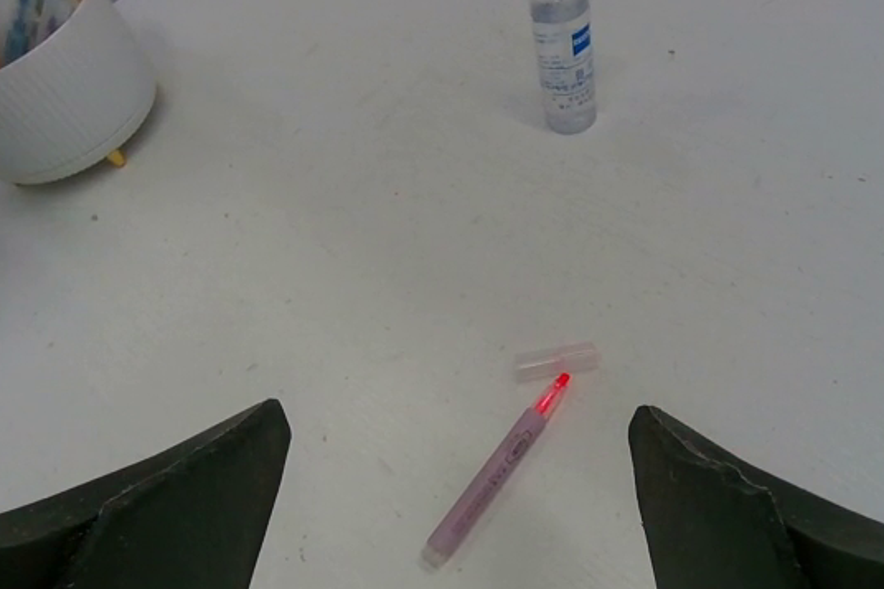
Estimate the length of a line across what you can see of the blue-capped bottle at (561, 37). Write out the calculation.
True span ≈ 2.9 cm
Edge pixels: (535, 40), (590, 35)
Span in pixels = √((590 − 535)² + (40 − 35)²) = 55 px
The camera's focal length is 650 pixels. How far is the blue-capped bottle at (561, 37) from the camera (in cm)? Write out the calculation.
Depth = focal length × true span ÷ span in pixels = 650 × 2.9 ÷ 55 = 34.3 cm
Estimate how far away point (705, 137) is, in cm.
37.8
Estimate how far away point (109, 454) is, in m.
0.342
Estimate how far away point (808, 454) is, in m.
0.274
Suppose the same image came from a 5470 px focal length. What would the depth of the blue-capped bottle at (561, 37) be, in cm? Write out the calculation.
Depth = focal length × true span ÷ span in pixels = 5470 × 2.9 ÷ 55 = 288.4 cm
